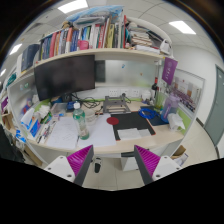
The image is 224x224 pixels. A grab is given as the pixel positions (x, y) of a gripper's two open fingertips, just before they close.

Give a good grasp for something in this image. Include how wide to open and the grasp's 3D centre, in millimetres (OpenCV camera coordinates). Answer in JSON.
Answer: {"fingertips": [[71, 112], [81, 106]], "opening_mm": 63, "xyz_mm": [-169, -12, 390]}

